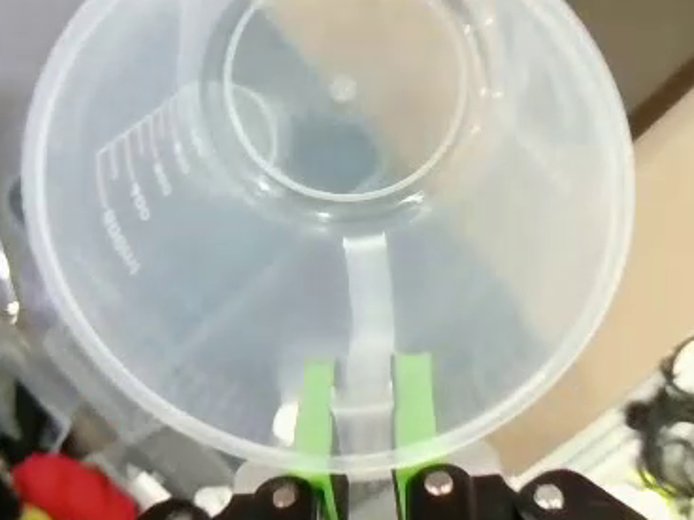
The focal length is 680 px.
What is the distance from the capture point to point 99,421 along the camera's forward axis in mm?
1767

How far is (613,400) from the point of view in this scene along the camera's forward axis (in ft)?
2.323

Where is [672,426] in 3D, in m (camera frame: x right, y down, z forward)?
(0.434, 0.226, 0.829)

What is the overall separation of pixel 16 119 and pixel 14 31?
241 mm

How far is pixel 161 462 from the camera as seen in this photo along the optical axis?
1.783 metres

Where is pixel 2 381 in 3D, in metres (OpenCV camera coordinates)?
(-0.882, 0.326, 1.601)

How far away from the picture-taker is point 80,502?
1595mm

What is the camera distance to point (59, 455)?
164.9 cm

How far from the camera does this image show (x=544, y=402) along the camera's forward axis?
2.346 ft

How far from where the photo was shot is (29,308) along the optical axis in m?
1.740

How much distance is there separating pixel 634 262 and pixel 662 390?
0.248m

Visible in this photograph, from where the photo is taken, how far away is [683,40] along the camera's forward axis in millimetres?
611

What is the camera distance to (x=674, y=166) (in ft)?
2.118

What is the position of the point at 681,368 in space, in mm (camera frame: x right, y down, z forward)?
(444, 148, 831)
